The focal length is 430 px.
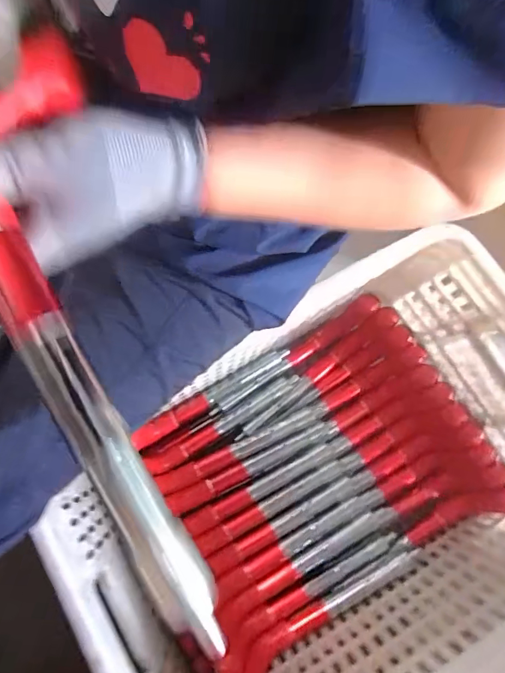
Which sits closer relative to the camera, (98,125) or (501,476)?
(98,125)

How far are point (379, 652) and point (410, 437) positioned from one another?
0.306 metres

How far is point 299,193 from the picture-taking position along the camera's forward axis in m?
0.275

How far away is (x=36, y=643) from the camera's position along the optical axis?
580 mm

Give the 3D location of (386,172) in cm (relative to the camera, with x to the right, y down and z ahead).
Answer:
(7.7, -9.8, 26.5)

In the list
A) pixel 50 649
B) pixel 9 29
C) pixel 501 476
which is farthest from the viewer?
pixel 501 476

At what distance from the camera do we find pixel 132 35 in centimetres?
18.8

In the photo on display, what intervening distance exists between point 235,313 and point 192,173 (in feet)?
0.644

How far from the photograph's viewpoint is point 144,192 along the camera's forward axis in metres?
0.222

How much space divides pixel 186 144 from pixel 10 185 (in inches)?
3.74

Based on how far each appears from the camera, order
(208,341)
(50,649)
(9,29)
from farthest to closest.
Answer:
(50,649)
(208,341)
(9,29)

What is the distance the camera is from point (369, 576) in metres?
0.684

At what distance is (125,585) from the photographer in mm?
529

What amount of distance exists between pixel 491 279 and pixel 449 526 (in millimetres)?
406

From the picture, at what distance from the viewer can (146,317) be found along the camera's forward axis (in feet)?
1.213

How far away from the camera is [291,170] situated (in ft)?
0.895

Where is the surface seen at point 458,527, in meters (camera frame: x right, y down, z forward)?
(0.309, 0.292, 0.714)

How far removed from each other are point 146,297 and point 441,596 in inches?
22.46

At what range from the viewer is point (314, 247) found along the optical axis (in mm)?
415

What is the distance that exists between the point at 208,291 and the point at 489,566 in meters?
0.538

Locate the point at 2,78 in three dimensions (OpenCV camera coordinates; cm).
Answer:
(-12.9, -13.3, 19.9)

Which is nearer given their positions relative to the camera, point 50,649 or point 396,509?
point 50,649

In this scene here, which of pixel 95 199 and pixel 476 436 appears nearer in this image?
pixel 95 199
